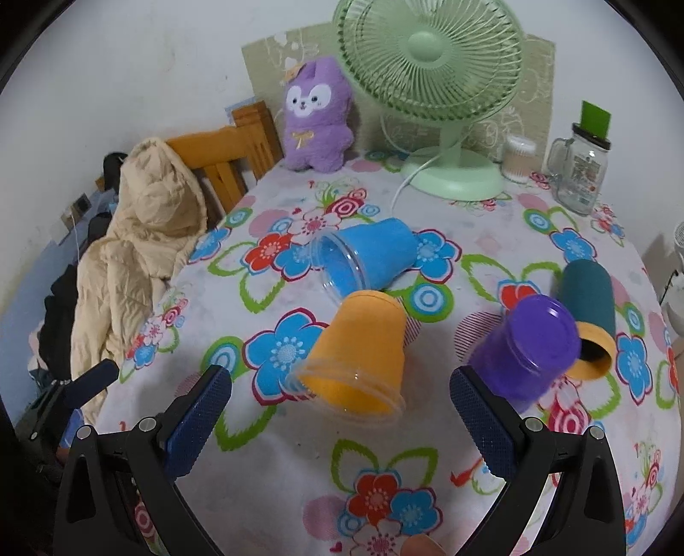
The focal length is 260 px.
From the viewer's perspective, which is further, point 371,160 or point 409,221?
point 371,160

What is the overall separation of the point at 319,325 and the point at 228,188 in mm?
561

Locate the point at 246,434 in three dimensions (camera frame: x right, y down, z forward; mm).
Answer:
(-77, 116, 184)

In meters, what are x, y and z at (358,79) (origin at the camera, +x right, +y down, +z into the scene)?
(0.022, -0.253, 0.236)

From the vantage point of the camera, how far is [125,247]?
1.451ft

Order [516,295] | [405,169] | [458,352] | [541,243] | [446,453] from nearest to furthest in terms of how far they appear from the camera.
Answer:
[446,453] < [458,352] < [516,295] < [541,243] < [405,169]

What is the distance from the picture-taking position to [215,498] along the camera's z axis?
0.483 ft

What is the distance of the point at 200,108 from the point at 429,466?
0.779 meters

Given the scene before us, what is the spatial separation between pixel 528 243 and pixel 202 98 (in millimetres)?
722

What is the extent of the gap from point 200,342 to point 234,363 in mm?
54

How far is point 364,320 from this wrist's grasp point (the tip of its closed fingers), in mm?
45

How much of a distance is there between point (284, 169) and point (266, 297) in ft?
1.073

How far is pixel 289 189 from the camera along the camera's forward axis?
418 millimetres

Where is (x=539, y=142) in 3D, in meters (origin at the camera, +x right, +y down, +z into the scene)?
(0.378, -0.285, 0.329)

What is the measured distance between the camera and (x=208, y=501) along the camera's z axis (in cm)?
14.5

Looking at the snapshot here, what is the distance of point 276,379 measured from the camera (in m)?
0.212

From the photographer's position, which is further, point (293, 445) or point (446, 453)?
point (293, 445)

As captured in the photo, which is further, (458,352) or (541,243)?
(541,243)

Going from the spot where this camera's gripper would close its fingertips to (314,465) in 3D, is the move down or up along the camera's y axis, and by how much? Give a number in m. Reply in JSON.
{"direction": "down", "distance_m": 0.090}

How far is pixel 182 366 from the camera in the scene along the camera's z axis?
0.233 metres

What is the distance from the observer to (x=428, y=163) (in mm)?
346

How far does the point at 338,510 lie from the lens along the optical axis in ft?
0.453

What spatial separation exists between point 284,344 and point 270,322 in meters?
0.031

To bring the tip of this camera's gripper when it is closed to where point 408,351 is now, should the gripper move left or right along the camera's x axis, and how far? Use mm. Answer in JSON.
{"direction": "right", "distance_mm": 56}

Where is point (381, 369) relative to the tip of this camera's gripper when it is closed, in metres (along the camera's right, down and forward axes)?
(0.022, 0.006, 0.011)

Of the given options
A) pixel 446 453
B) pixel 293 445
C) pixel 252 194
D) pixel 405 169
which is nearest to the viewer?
pixel 446 453

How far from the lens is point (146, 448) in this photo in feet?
0.168
